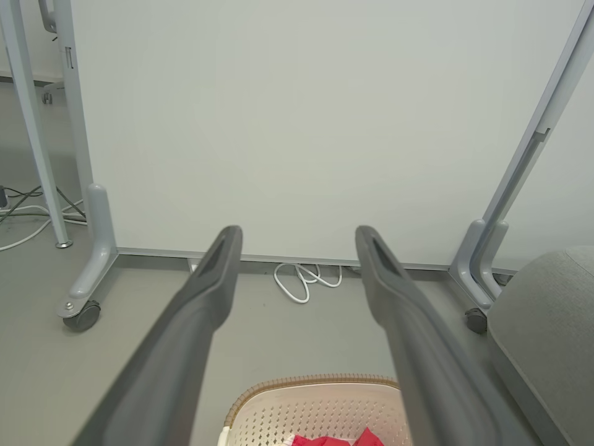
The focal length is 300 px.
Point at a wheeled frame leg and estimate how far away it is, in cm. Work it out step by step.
Position in the image: (76, 308)
Opposite edges: (74, 329), (108, 201)
Size in the image = √((108 - 74)² + (329 - 201)²) = 132 px
Real size ≈ 27.3 cm
Depth = focal length · real size / size in the image = 300 · 27.3 / 132 = 62.0 cm
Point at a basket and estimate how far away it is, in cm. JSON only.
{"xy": [312, 406], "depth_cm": 45.6}
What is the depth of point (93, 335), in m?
0.603
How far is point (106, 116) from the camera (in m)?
0.581
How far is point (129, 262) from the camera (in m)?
0.797
